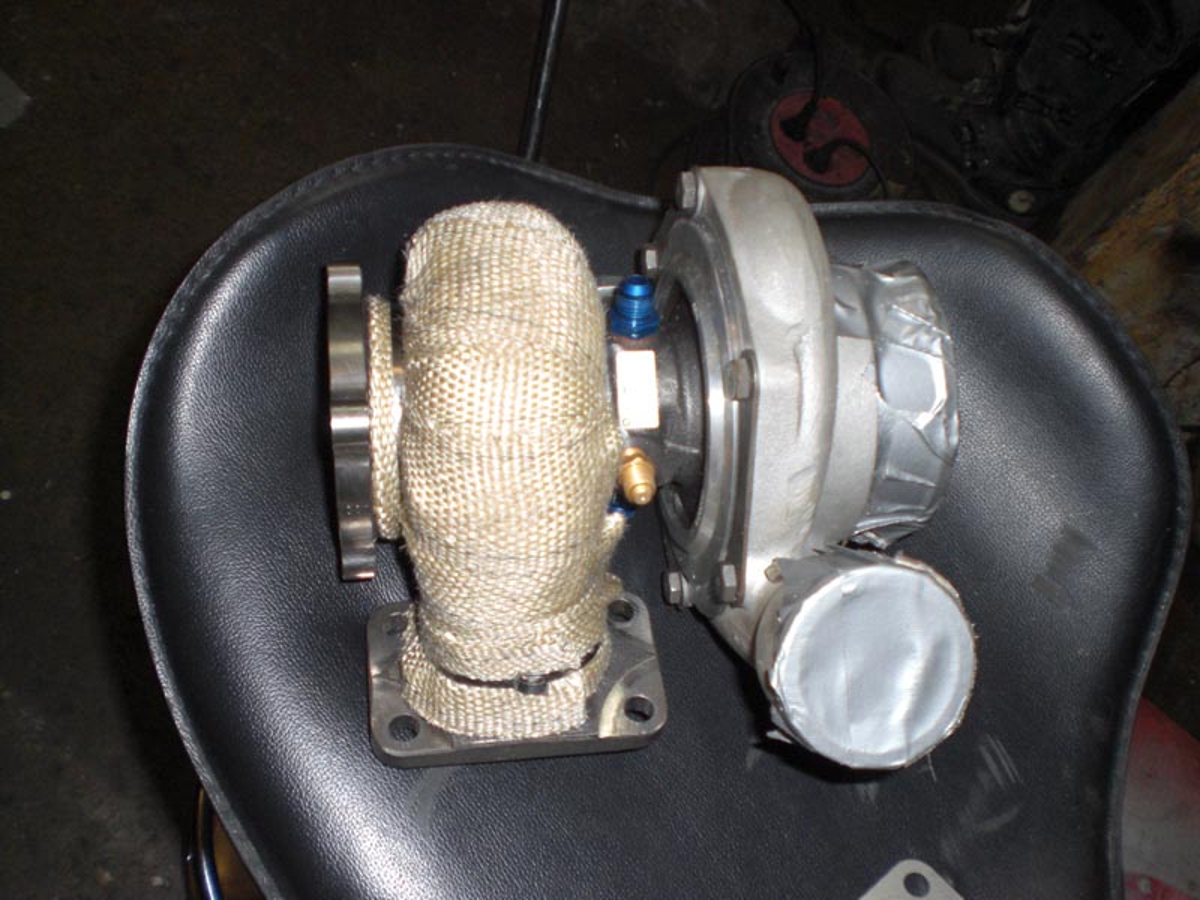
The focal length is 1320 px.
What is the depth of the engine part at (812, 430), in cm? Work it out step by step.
Opposite edges: (793, 184), (827, 759)
Physical size ≈ 20.2 cm
Size in pixels = sqrt((827 - 793)^2 + (759 - 184)^2) = 576 px
Distance from the camera = focal length * physical size / size in pixels = 1320 * 20.2 / 576 = 46.3 cm
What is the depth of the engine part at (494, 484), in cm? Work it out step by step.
Opposite edges: (445, 208), (533, 757)
Physical size ≈ 19.1 cm
Size in pixels = sqrt((533 - 445)^2 + (757 - 208)^2) = 556 px
Distance from the camera = focal length * physical size / size in pixels = 1320 * 19.1 / 556 = 45.3 cm
